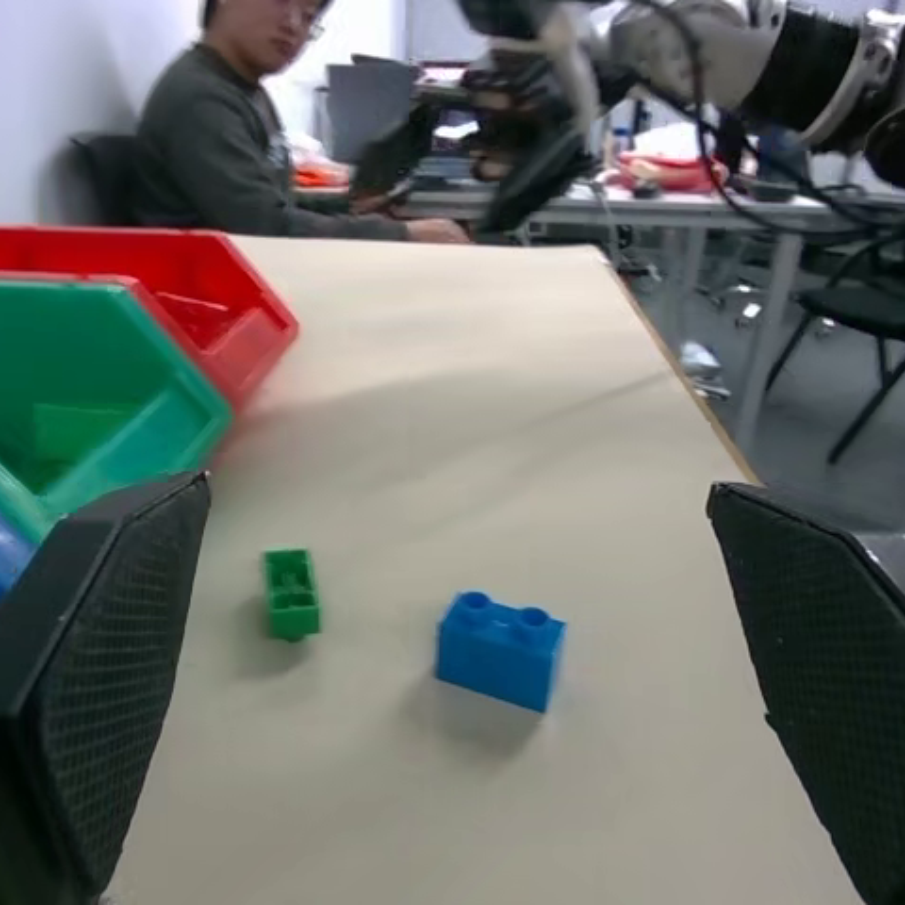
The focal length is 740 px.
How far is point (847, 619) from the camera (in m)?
0.071
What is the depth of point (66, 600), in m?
0.064
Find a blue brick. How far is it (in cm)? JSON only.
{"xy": [498, 651], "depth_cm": 19.8}
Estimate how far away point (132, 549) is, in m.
0.074
